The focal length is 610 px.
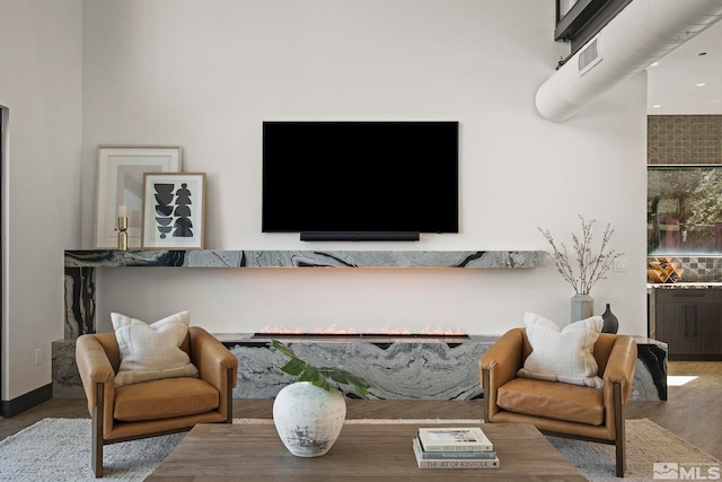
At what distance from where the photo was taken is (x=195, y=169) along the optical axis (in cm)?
534

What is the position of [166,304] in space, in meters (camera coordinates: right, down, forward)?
(-1.71, 0.55, 5.36)

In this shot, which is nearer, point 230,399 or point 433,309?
point 230,399

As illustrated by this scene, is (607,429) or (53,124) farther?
(53,124)

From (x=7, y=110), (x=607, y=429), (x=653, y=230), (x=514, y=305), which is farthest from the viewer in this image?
(x=653, y=230)

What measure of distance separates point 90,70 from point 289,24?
1784 mm

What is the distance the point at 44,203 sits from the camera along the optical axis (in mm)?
4809

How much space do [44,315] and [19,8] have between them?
2.32m

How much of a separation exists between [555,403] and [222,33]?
405cm

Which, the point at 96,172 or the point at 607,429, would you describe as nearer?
the point at 607,429

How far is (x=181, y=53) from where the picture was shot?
534cm

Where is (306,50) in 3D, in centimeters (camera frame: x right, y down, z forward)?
(-48, -166, 531)

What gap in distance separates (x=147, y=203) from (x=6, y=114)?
1.28 metres

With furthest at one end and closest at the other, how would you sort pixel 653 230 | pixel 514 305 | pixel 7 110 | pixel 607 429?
pixel 653 230 > pixel 514 305 > pixel 7 110 > pixel 607 429

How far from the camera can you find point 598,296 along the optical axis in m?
5.26

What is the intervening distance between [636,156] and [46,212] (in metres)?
4.91

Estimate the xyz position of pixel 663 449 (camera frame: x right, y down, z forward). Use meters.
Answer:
(1.78, 1.23, 3.60)

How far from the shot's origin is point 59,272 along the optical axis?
16.4ft

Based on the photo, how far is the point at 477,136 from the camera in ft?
17.4

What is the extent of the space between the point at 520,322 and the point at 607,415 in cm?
209

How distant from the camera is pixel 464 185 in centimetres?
529

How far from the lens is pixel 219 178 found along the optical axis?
5328 mm

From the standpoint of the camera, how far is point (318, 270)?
5332mm
